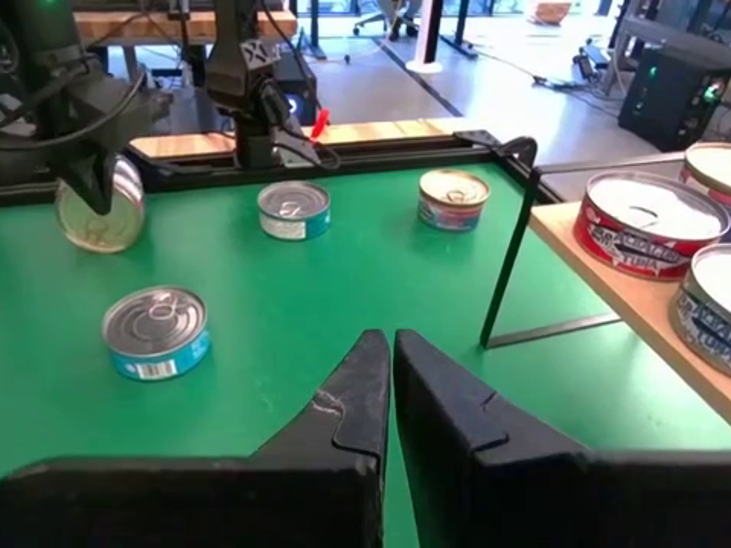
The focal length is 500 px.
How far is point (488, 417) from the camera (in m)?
0.067
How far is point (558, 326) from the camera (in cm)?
48.3
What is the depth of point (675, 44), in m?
2.980
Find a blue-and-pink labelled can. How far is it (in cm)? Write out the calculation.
Position in the image: (454, 192)
Edges: (419, 195), (483, 205)
Apparent size = sqrt((483 - 419)^2 + (205 - 195)^2) = 65 px
Real size: about 7.5 cm
Depth = focal length * real size / apparent size = 500 * 7.5 / 65 = 57.7 cm
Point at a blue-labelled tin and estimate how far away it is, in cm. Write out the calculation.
Position in the image: (157, 335)
Edges: (111, 349), (206, 317)
Apparent size = sqrt((206 - 111)^2 + (349 - 317)^2) = 100 px
Real size: about 7.7 cm
Depth = focal length * real size / apparent size = 500 * 7.7 / 100 = 38.5 cm
